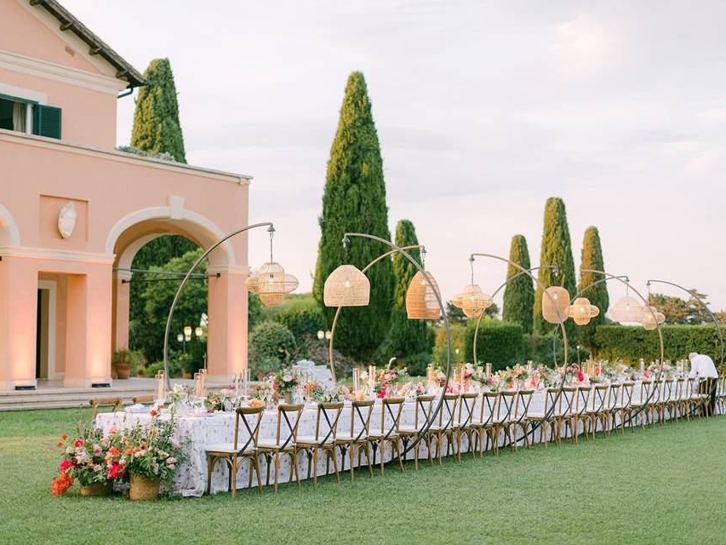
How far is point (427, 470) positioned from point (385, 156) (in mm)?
18778

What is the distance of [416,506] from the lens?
25.4 feet

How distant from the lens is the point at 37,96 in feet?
60.5

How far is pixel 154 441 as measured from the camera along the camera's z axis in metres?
7.78

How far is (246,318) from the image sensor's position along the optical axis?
19031 millimetres

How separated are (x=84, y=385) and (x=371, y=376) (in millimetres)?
7767

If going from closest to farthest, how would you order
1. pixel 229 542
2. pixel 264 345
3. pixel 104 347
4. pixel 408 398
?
pixel 229 542, pixel 408 398, pixel 104 347, pixel 264 345

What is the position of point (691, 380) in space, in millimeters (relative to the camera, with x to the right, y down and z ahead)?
(6122, 2006, 16991)

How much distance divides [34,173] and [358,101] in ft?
43.8

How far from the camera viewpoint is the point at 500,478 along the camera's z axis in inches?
367

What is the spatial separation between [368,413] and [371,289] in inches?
680

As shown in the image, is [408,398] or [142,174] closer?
[408,398]

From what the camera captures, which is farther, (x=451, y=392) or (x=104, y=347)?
(x=104, y=347)

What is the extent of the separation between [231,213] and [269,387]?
10076 mm

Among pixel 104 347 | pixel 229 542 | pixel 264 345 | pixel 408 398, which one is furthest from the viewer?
pixel 264 345

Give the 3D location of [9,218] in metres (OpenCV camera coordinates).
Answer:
(-6.12, -0.94, 15.64)

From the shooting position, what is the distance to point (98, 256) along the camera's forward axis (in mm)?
16918

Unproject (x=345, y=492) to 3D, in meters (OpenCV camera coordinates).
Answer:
(-0.16, 2.03, 8.39)

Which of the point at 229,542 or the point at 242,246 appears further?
the point at 242,246

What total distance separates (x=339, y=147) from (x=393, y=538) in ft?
71.5

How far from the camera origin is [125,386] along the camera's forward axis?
17.7 meters

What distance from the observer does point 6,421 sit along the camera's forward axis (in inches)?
531

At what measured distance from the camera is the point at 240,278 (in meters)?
19.1
